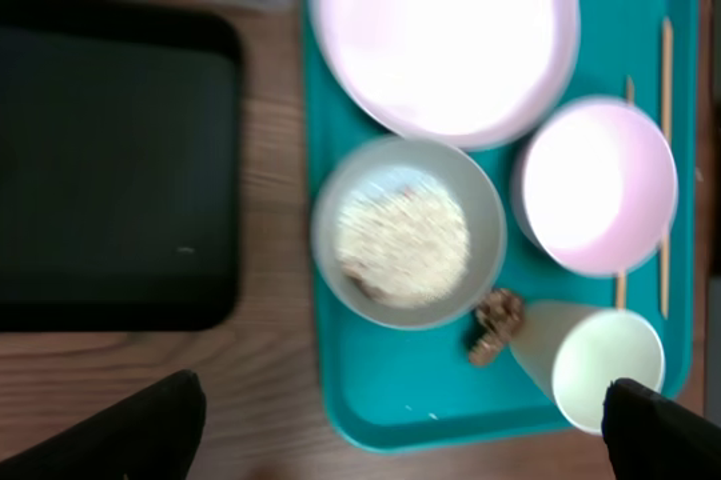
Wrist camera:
**Homework: in the wrist camera image, how far above or below the gripper axis is the teal tray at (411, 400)? (Unit: cm) A rough figure will do.**
Down: 18 cm

**teleop check: sideways distance from claw to the white cup at (584, 346)? (Unit: cm) A rough figure will do.**
Right: 11 cm

**How far apart are the jaw tips and the bowl at (394, 162)? (Unit: cm) A rough figure will do.**
22 cm

